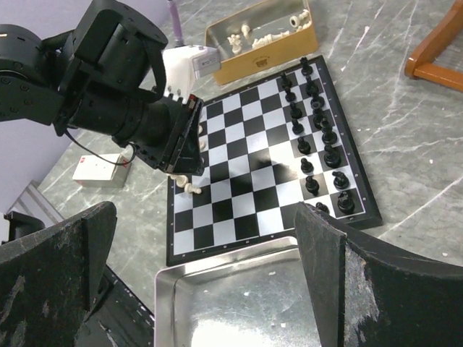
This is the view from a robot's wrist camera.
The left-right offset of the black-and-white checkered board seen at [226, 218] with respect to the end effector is 0.020 m right.
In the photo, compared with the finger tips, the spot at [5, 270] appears lower.
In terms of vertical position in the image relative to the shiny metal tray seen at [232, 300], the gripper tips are further up.
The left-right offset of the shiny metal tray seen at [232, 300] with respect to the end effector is 0.026 m right.
